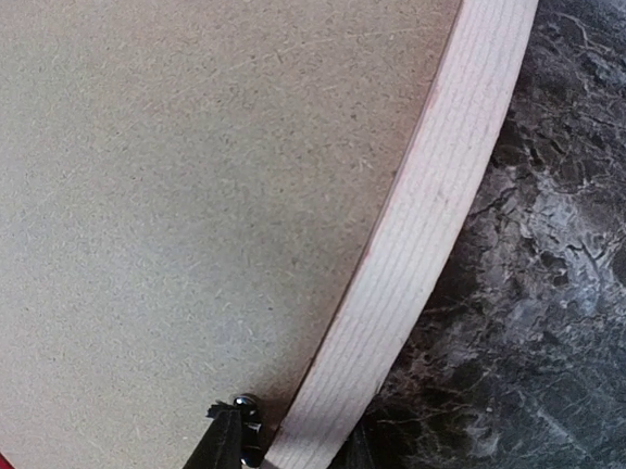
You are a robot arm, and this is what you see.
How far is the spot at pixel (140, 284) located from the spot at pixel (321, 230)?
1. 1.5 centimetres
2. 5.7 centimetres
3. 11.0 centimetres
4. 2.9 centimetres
2
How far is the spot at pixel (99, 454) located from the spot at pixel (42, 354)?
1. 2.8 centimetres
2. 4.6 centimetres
2
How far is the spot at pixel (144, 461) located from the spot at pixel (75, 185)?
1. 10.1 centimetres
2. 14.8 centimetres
1
